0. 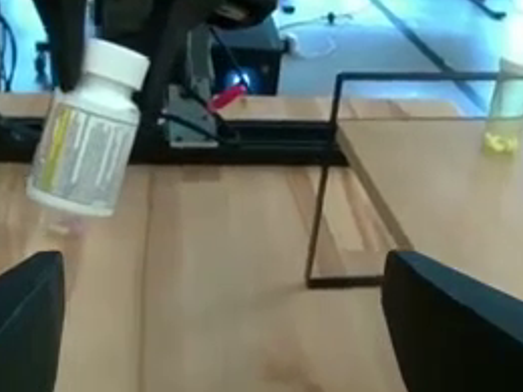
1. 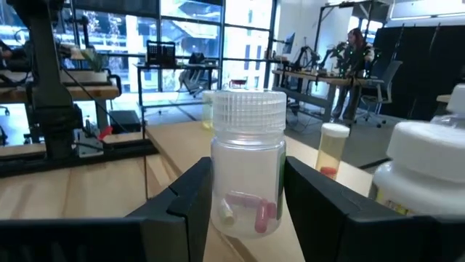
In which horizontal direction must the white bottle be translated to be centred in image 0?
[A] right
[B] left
[A] right
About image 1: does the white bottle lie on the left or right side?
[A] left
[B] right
[B] right
